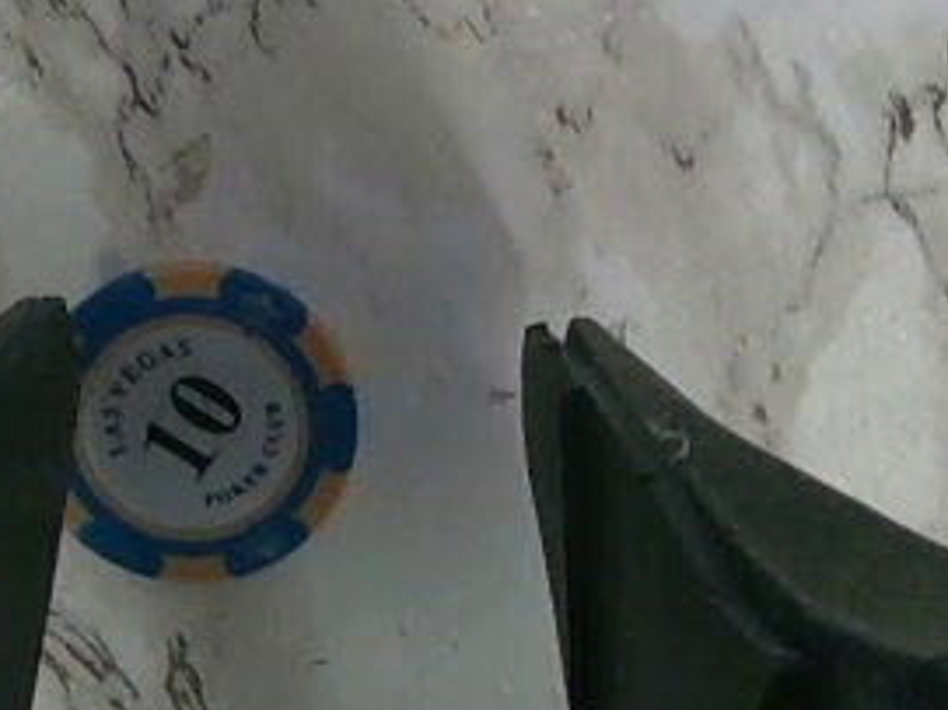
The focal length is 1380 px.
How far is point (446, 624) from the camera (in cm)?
17.2
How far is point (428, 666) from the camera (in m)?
0.173
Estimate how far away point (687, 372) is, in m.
0.167
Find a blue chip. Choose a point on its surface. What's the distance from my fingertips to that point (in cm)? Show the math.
Where the fingertips would meet: pixel (303, 351), depth ≈ 14.9 cm
Blue chip: pixel (218, 421), depth ≈ 16.5 cm
Ahead = object depth - fingertip depth = 16.5 - 14.9 = 1.6 cm
Right of the fingertips ≈ -1.1 cm
Down from the fingertips ≈ 1.1 cm
Distance = √(ahead² + right² + down²) = √(1.6² + (-1.1)² + 1.1²) = 2.2 cm
